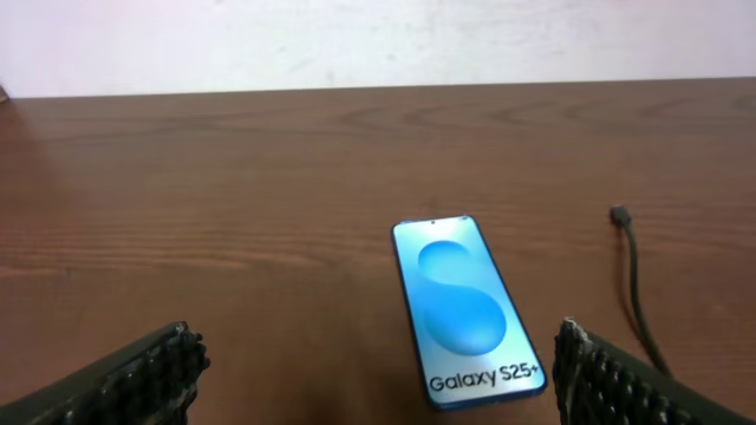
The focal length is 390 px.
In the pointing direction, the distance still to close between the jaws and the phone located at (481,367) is 9.8 centimetres.
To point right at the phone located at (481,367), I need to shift 6.2 centimetres right and 11.6 centimetres down.
